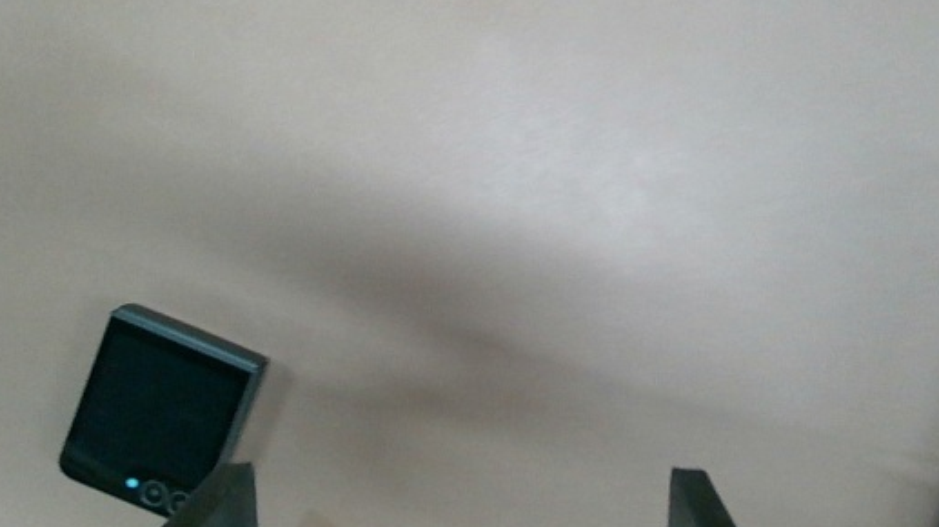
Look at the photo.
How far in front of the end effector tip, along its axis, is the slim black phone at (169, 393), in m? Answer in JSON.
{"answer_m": 0.160}
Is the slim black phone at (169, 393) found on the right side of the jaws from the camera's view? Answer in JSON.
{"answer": false}
